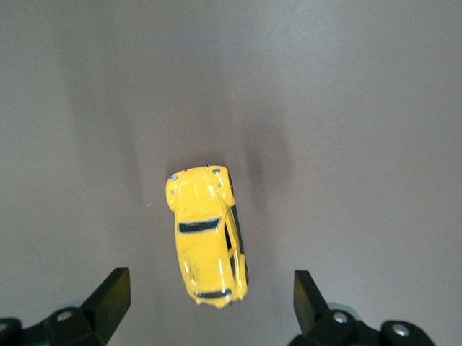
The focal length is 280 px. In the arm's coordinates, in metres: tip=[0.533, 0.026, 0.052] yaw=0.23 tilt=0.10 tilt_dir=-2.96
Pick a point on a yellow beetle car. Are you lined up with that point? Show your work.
Yellow beetle car: at (199, 192)
Spot straight below the gripper: (219, 260)
Offset right in the picture ≈ -0.013 m
Offset up in the picture ≈ 0.045 m
Picture right, in the arm's axes = (cos(yaw), sin(yaw)) = (cos(0.23), sin(0.23)) = (0.974, 0.228)
Picture up, in the arm's axes = (-sin(yaw), cos(yaw)) = (-0.228, 0.974)
Move = offset right × picture right + offset up × picture up = -0.013 × (0.974, 0.228) + 0.045 × (-0.228, 0.974) = (-0.023, 0.041) m
Goal = tip + move = (0.533, 0.026) + (-0.023, 0.041) = (0.510, 0.067) m
Distance to move = √((-0.023)² + 0.041²) = 0.047 m
Lined up (within 0.02 m)? 0.047 ≥ 0.02, so no
